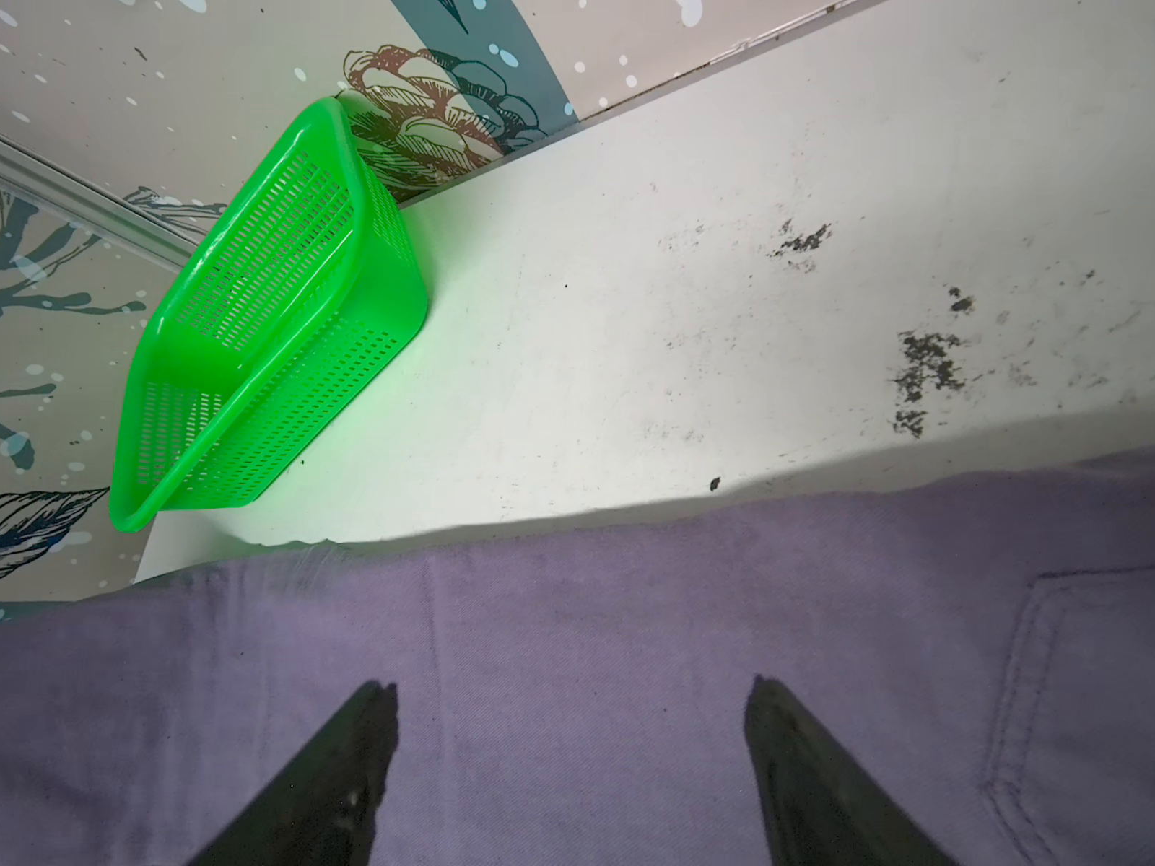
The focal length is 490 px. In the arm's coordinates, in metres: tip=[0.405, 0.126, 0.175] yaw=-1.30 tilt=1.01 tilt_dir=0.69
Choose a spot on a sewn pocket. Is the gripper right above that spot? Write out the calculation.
Sewn pocket: pixel (1117, 675)
Where the gripper would land: (761, 673)
Error right in the image ≈ 0.115 m
Error up in the image ≈ -0.001 m
Image right, in the arm's axes = (cos(yaw), sin(yaw)) = (cos(-1.30), sin(-1.30)) = (0.267, -0.964)
Image up, in the arm's axes = (-sin(yaw), cos(yaw)) = (0.964, 0.267)
Move = error right * image right + error up * image up = 0.115 * (0.267, -0.964) + (-0.001) * (0.964, 0.267) = (0.030, -0.111) m
New position = tip + move = (0.405, 0.126) + (0.030, -0.111) = (0.435, 0.015) m
Length of the move = sqrt(0.030^2 + (-0.111)^2) = 0.115 m
Lined up (within 0.02 m)? 0.115 >= 0.02, so no
